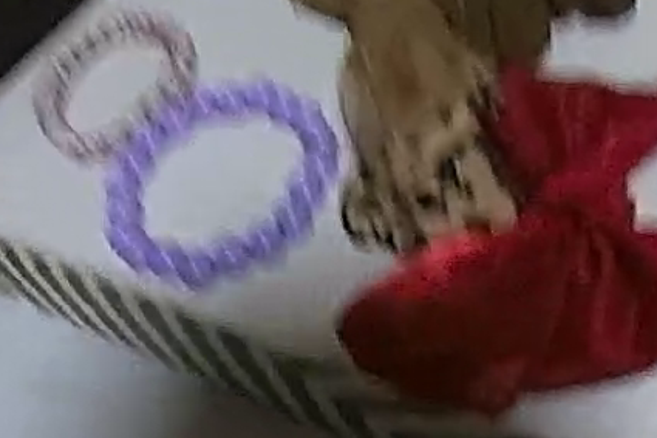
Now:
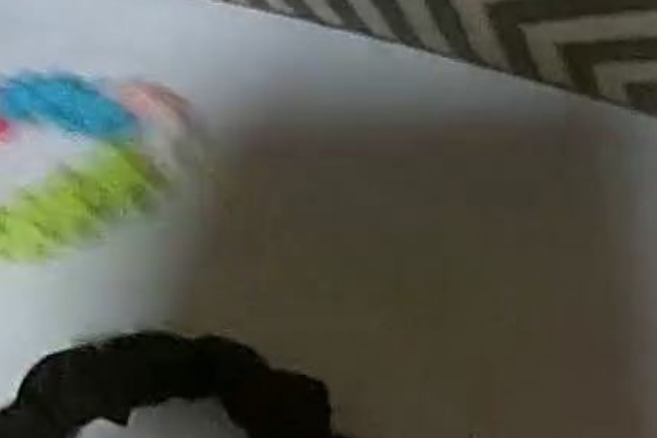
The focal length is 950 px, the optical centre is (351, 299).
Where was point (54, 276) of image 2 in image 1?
out of view
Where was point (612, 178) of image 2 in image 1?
out of view
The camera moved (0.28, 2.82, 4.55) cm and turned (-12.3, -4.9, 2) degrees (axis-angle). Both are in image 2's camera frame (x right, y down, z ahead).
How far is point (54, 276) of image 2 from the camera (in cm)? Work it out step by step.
Match in image 1: out of view, so can't triangulate
Depth ≈ 16.9 cm
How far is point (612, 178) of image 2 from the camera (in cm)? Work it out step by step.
Match in image 1: out of view, so can't triangulate
Depth ≈ 14.2 cm
